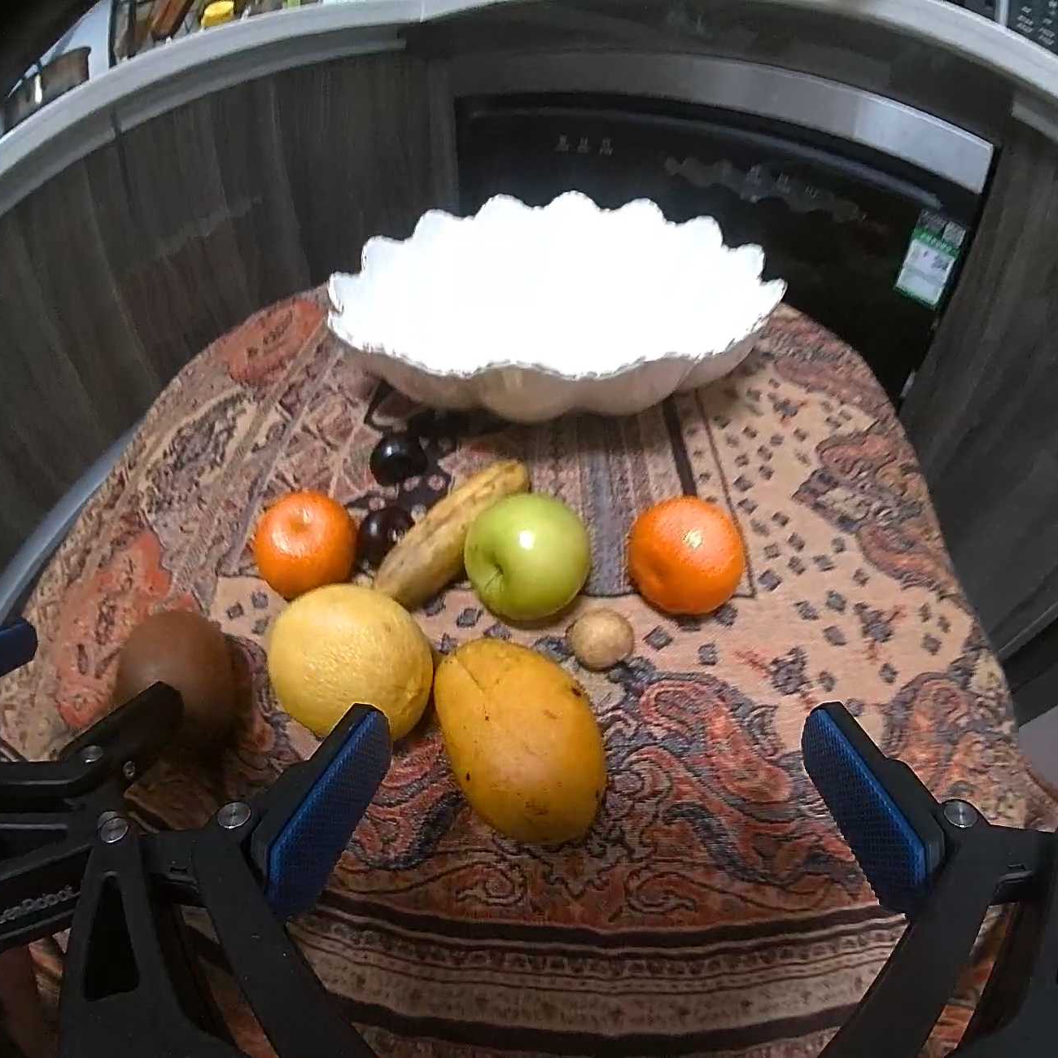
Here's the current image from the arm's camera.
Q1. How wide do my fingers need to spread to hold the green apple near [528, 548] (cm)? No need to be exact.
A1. Approx. 5cm

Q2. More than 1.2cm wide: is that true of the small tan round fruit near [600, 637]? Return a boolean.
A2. True

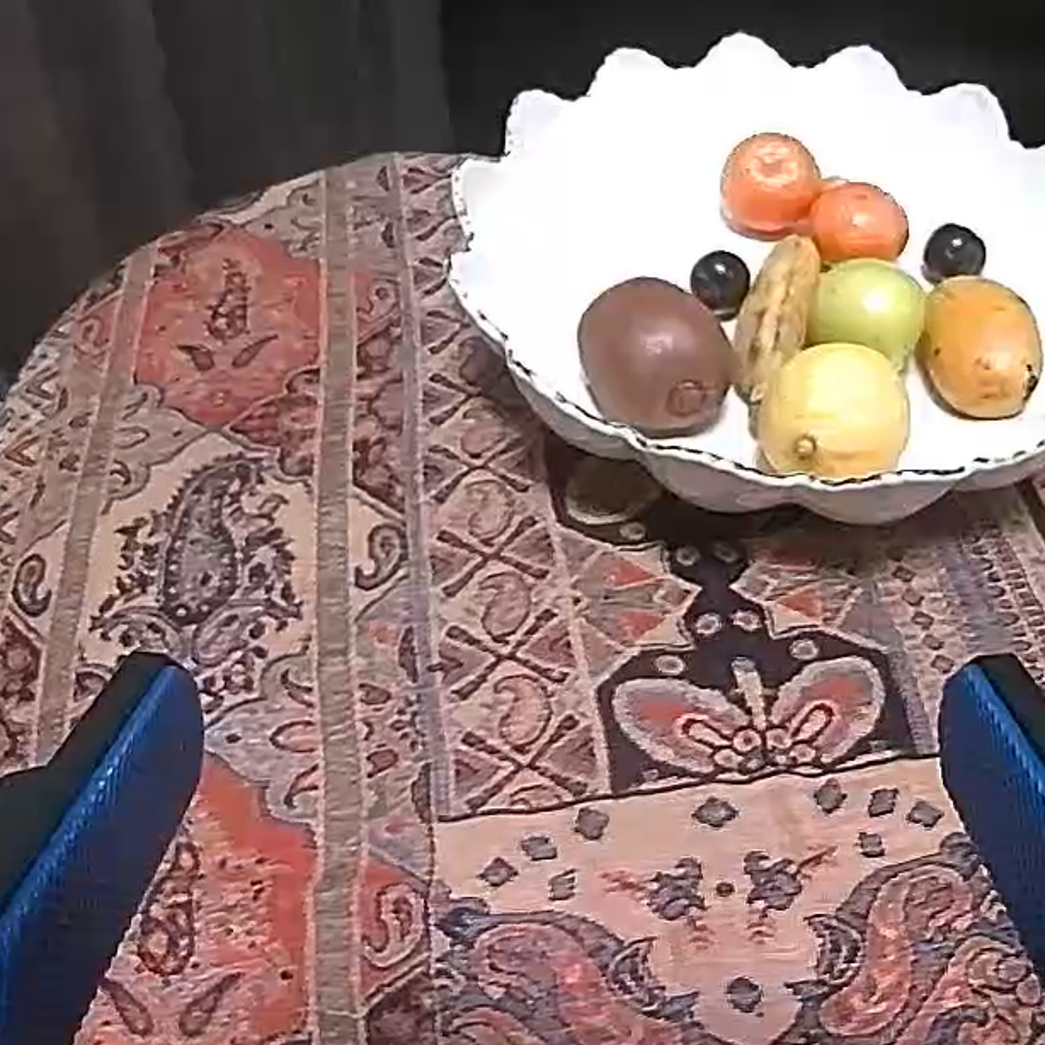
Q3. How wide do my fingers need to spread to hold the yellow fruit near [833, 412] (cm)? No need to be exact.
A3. Approx. 5cm

